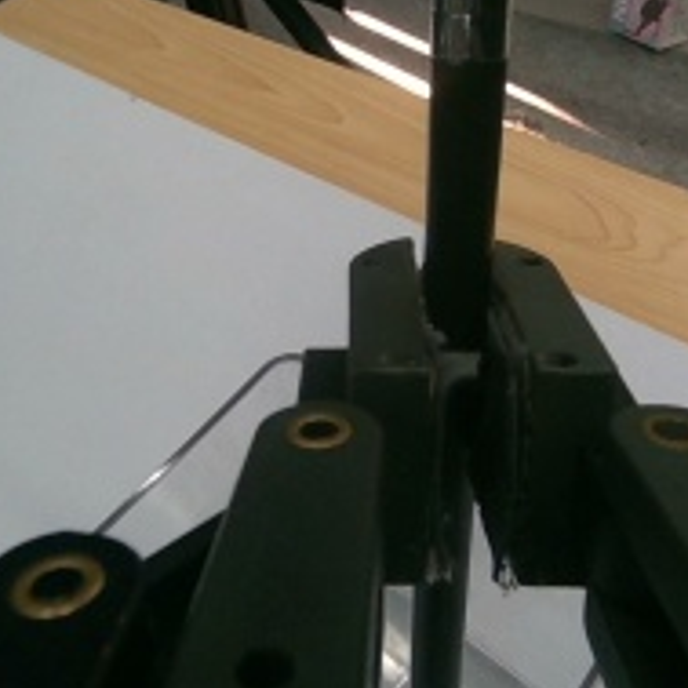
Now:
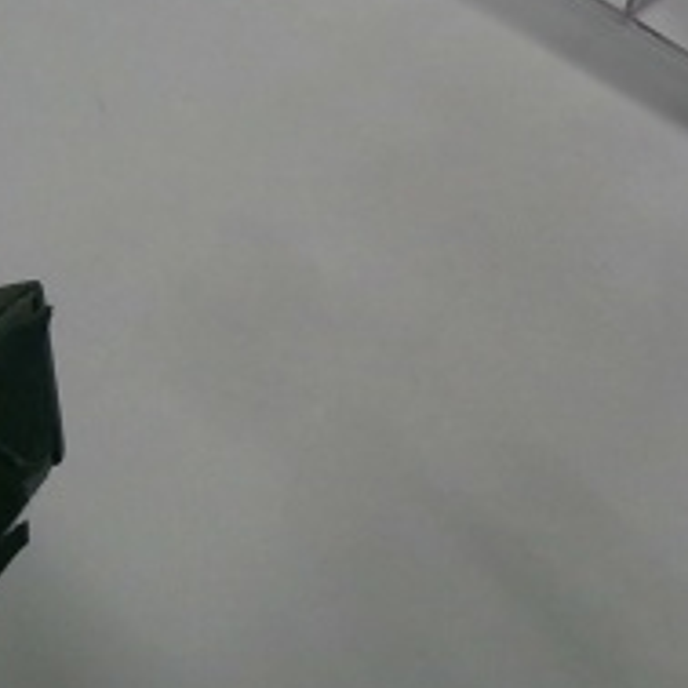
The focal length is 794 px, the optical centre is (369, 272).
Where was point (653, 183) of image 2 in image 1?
out of view
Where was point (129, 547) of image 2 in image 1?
out of view
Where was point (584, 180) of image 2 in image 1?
out of view
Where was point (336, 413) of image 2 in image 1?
out of view
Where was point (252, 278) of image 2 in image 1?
out of view
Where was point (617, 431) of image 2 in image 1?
out of view
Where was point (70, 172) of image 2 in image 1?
out of view
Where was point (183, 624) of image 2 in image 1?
out of view
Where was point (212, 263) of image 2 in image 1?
out of view
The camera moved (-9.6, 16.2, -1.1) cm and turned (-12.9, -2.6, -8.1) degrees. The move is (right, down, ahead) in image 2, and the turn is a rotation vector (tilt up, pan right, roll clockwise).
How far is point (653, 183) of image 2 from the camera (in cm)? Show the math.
In image 1: out of view, so can't triangulate
Estimated depth ≈ 21.0 cm
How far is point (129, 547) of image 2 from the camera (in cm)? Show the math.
In image 1: out of view, so can't triangulate
Estimated depth ≈ 16.9 cm
